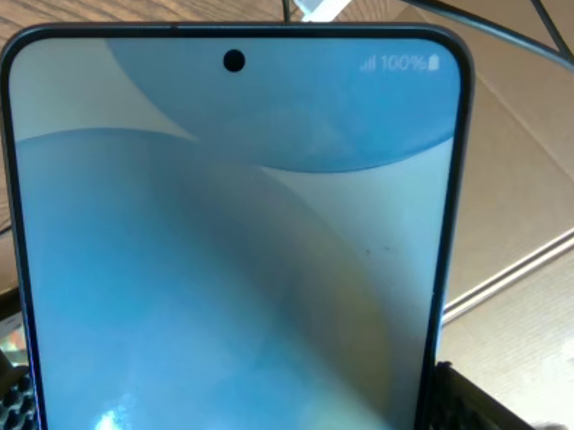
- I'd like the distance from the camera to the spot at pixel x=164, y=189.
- 7.5cm
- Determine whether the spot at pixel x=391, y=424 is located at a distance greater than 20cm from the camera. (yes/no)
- no
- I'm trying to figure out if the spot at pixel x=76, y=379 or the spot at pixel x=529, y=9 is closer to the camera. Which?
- the spot at pixel x=76, y=379
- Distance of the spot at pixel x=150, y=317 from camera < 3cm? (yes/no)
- no
